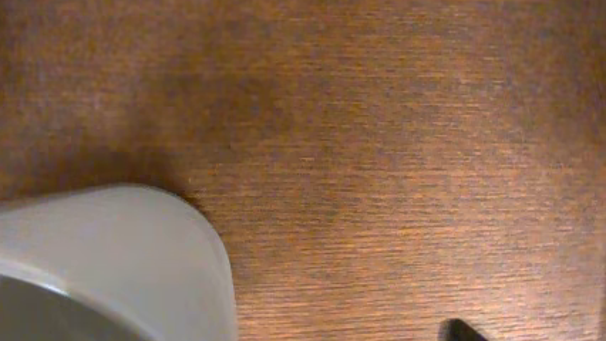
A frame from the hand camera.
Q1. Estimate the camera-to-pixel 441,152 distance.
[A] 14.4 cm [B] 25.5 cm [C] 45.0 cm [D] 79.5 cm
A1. A

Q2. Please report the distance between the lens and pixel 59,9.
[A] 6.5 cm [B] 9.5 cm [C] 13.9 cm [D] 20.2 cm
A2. C

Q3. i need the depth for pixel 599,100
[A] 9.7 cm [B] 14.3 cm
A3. B

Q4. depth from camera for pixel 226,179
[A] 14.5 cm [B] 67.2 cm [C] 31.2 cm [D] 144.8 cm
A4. A

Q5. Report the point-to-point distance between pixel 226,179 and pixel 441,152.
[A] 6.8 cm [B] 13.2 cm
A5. A

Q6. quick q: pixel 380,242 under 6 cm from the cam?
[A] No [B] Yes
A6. A

